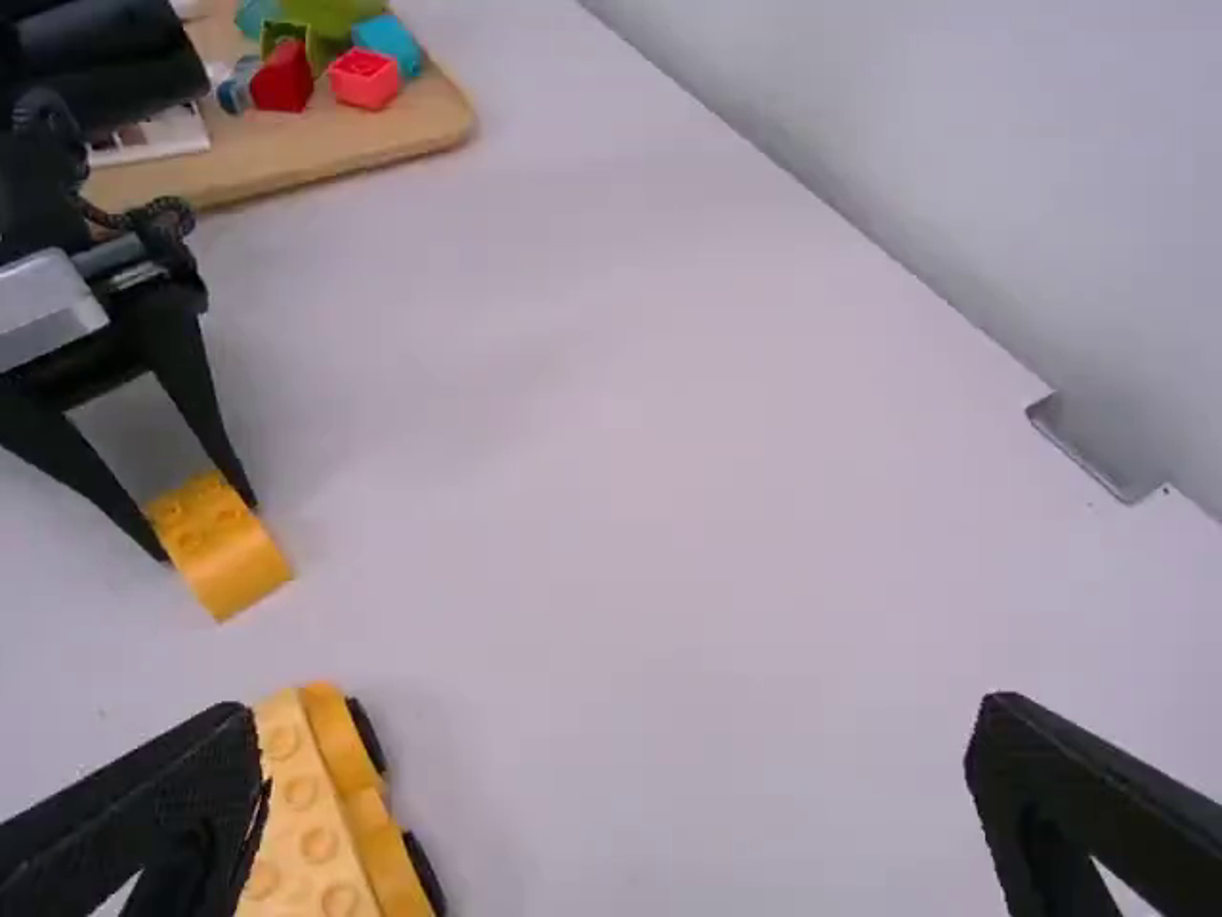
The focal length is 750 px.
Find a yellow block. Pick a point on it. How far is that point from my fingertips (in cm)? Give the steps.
Where the fingertips would meet: at (618, 742), depth ≈ 9.5 cm
Yellow block: at (218, 543), depth ≈ 27.6 cm
Ahead = object depth − fingertip depth = 27.6 − 9.5 = 18.1 cm
Right of the fingertips ≈ -14.7 cm
Down from the fingertips ≈ -0.7 cm
Distance = √(ahead² + right² + down²) = √(18.1² + (-14.7)² + (-0.7)²) = 23.3 cm
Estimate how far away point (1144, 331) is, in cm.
36.1
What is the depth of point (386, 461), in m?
0.330
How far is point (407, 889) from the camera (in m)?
0.209
